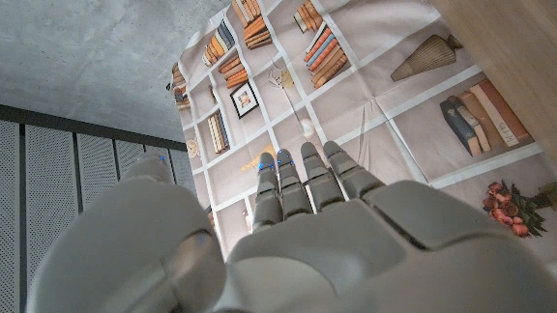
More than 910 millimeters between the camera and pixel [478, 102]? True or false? False.
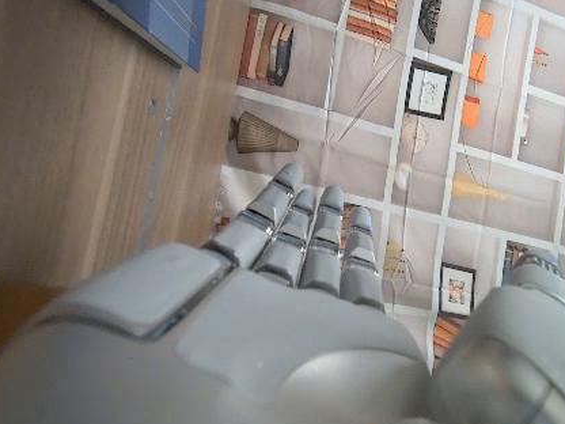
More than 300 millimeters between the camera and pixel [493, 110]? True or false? True.
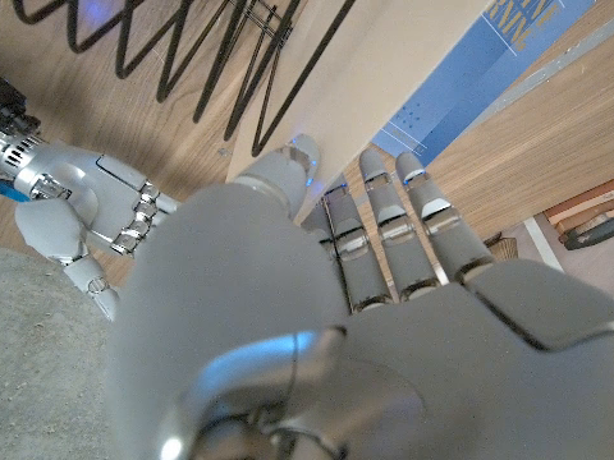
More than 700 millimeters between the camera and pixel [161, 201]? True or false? False.
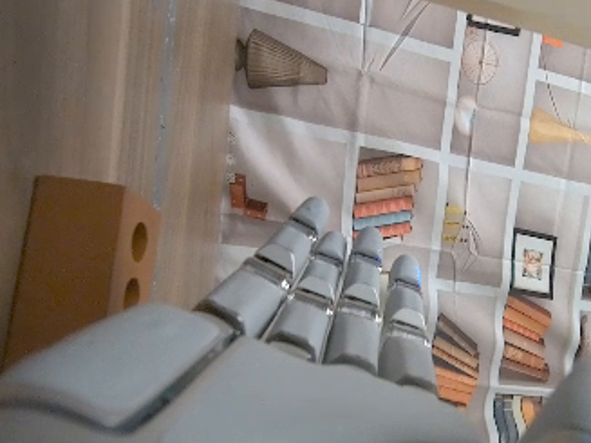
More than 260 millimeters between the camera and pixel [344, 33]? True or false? True.
